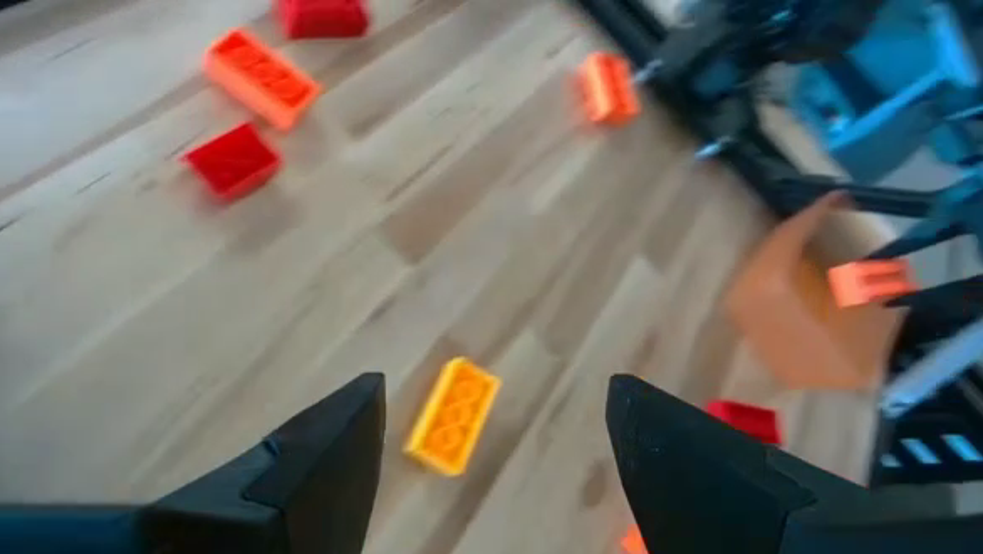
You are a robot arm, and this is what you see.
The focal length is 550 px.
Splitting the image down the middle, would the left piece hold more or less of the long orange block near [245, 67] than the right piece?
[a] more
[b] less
a
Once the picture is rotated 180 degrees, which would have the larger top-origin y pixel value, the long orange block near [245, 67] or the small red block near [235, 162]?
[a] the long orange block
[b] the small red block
a
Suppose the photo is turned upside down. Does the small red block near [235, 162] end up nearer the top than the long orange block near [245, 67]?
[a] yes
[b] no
a
